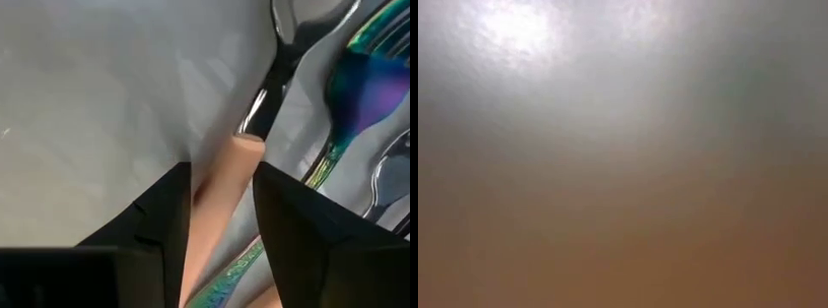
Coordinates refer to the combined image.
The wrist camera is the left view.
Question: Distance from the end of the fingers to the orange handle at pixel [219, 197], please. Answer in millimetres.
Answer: 7

